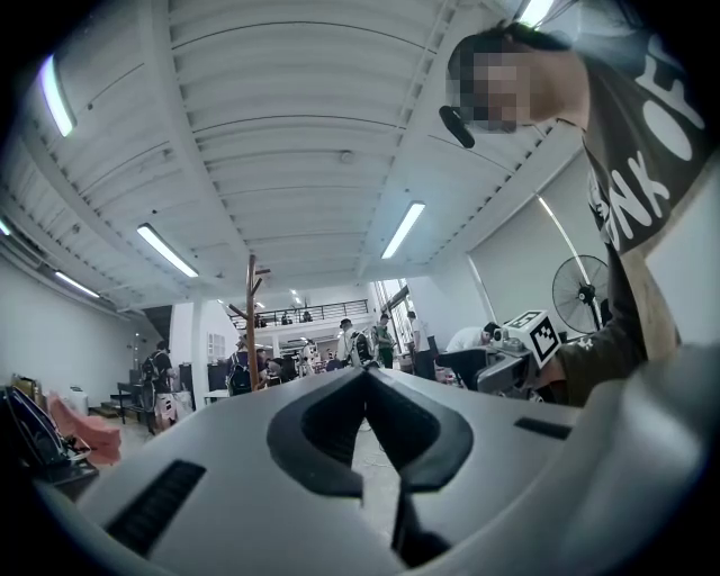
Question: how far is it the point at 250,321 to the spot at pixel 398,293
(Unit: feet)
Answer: 14.4

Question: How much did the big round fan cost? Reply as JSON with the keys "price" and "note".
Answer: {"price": null, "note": "The photo doesn't show what the fan cost."}

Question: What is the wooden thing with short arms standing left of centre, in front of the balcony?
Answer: It looks like a wooden coat stand.

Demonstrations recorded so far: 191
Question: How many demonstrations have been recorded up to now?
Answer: 191 demonstrations

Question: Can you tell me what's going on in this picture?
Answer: A fisheye view over a gripper's dark jaws shows a large white room with several people in it, and someone in a dark printed top leaning in at the right.

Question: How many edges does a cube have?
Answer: Twelve edges

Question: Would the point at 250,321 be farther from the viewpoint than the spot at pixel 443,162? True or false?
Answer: False.

